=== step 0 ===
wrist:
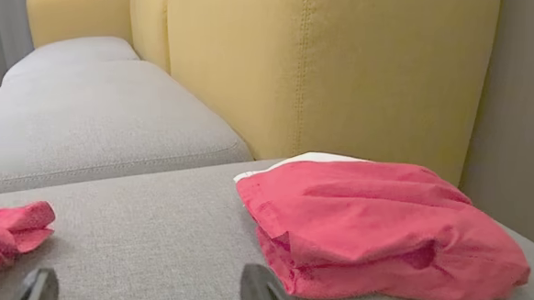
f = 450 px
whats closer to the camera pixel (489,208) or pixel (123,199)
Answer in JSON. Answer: {"answer": "pixel (123,199)"}
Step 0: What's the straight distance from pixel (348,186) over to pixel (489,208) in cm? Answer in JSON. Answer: {"answer_cm": 50.9}
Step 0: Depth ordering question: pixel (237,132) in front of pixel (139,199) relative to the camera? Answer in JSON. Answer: {"answer": false}
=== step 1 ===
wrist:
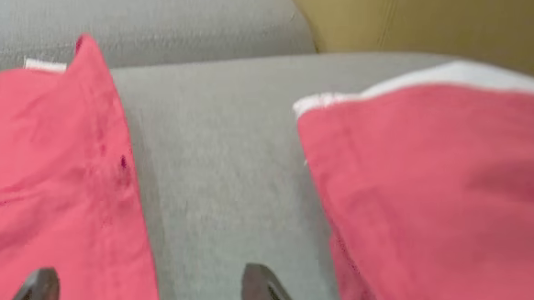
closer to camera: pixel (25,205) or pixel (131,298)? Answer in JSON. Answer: {"answer": "pixel (131,298)"}
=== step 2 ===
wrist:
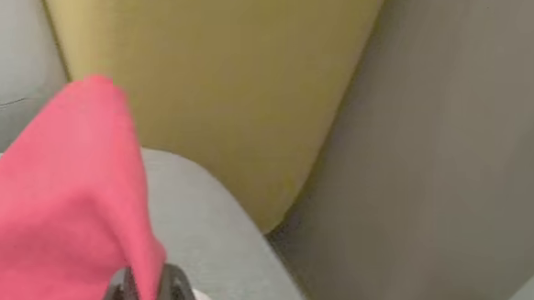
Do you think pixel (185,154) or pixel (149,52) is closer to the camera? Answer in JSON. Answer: {"answer": "pixel (149,52)"}
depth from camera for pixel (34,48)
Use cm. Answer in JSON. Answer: {"answer_cm": 55.4}
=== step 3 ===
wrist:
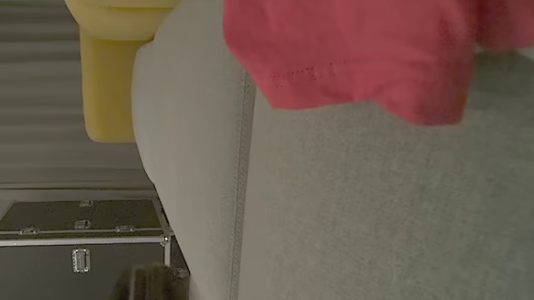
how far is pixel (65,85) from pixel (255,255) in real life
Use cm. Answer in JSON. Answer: {"answer_cm": 349.3}
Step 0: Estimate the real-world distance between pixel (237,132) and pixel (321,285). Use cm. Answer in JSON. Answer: {"answer_cm": 61.1}
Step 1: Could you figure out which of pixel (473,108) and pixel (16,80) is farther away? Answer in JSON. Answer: {"answer": "pixel (16,80)"}
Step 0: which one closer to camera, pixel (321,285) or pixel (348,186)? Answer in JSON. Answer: {"answer": "pixel (321,285)"}
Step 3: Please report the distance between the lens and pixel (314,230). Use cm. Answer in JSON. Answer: {"answer_cm": 25.7}
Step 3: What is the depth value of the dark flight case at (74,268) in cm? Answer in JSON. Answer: {"answer_cm": 254.0}
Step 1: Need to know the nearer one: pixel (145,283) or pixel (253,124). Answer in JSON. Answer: {"answer": "pixel (145,283)"}
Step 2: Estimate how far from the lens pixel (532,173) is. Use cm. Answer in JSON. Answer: {"answer_cm": 48.7}
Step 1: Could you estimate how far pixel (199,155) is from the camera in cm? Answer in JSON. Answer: {"answer_cm": 22.1}
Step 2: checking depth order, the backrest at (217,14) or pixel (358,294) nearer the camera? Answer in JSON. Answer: {"answer": "backrest at (217,14)"}
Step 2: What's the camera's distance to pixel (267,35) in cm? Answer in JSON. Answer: {"answer_cm": 46.2}
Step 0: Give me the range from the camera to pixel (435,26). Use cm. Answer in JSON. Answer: {"answer_cm": 69.8}
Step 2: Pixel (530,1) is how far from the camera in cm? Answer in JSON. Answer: {"answer_cm": 43.3}
